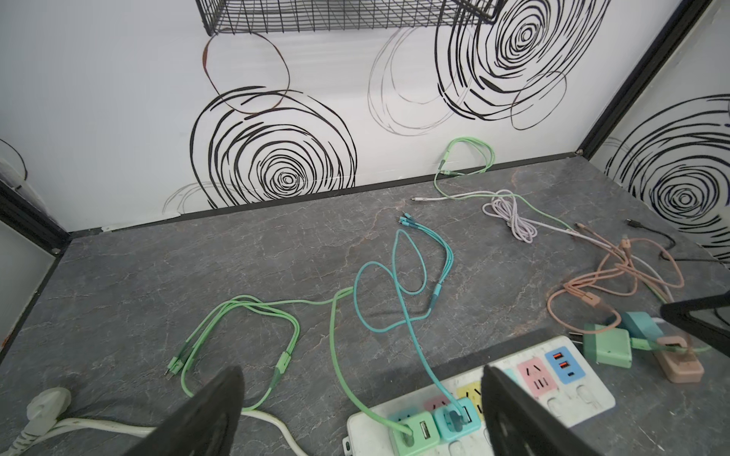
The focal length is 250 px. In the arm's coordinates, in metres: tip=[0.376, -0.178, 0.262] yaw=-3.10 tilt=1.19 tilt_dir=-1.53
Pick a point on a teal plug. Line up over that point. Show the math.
Teal plug: at (454, 426)
Where the gripper would land: (356, 439)
Gap right in the picture ≈ 0.088 m
Gap up in the picture ≈ 0.004 m
Picture right, in the arm's axes = (cos(yaw), sin(yaw)) = (cos(-3.10), sin(-3.10)) = (-0.999, -0.042)
Picture up, in the arm's axes = (-sin(yaw), cos(yaw)) = (0.042, -0.999)
Move = gap right × picture right + gap up × picture up = 0.088 × (-0.999, -0.042) + 0.004 × (0.042, -0.999) = (-0.088, -0.008) m
Goal = tip + move = (0.376, -0.178) + (-0.088, -0.008) = (0.288, -0.186) m
Length of the move = √((-0.088)² + (-0.008)²) = 0.088 m
Lined up before the move (within 0.02 m)? 0.088 ≥ 0.02, so no
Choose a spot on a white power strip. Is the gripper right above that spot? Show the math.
White power strip: at (568, 388)
Where the gripper would land: (356, 439)
Gap right in the picture ≈ 0.249 m
Gap up in the picture ≈ 0.043 m
Picture right, in the arm's axes = (cos(yaw), sin(yaw)) = (cos(-3.10), sin(-3.10)) = (-0.999, -0.042)
Picture up, in the arm's axes = (-sin(yaw), cos(yaw)) = (0.042, -0.999)
Move = gap right × picture right + gap up × picture up = 0.249 × (-0.999, -0.042) + 0.043 × (0.042, -0.999) = (-0.247, -0.053) m
Goal = tip + move = (0.376, -0.178) + (-0.247, -0.053) = (0.129, -0.231) m
Length of the move = √((-0.247)² + (-0.053)²) = 0.253 m
Lined up (within 0.02 m)? 0.253 ≥ 0.02, so no
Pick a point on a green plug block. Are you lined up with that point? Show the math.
Green plug block: at (607, 347)
Where the gripper would land: (356, 439)
Gap right in the picture ≈ 0.322 m
Gap up in the picture ≈ 0.087 m
Picture right, in the arm's axes = (cos(yaw), sin(yaw)) = (cos(-3.10), sin(-3.10)) = (-0.999, -0.042)
Picture up, in the arm's axes = (-sin(yaw), cos(yaw)) = (0.042, -0.999)
Move = gap right × picture right + gap up × picture up = 0.322 × (-0.999, -0.042) + 0.087 × (0.042, -0.999) = (-0.318, -0.100) m
Goal = tip + move = (0.376, -0.178) + (-0.318, -0.100) = (0.058, -0.278) m
Length of the move = √((-0.318)² + (-0.100)²) = 0.333 m
Lined up (within 0.02 m)? 0.333 ≥ 0.02, so no
